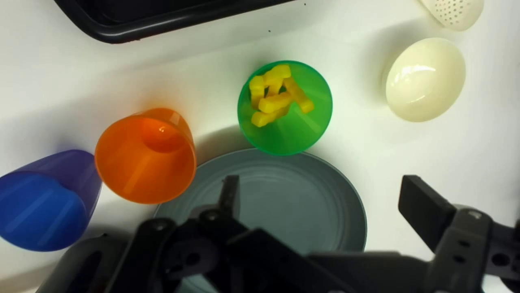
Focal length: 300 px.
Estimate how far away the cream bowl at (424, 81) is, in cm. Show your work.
Physical size ≈ 7.6 cm
Opposite edges: (400, 54), (451, 106)
Apparent size = √((451 − 400)² + (106 − 54)²) = 73 px
Distance = focal length × physical size / apparent size = 300 × 7.6 / 73 = 31.2 cm
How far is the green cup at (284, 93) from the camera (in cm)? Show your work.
Physical size ≈ 7.9 cm
Opposite edges: (284, 60), (284, 155)
Apparent size = 155 − 60 = 95 px
Distance = focal length × physical size / apparent size = 300 × 7.9 / 95 = 24.9 cm
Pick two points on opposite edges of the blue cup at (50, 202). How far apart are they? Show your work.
Physical size ≈ 8.4 cm
Opposite edges: (50, 155), (50, 251)
Apparent size = 251 − 155 = 96 px
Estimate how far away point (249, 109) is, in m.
0.271
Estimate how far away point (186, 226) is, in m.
0.116
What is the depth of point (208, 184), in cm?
34.1
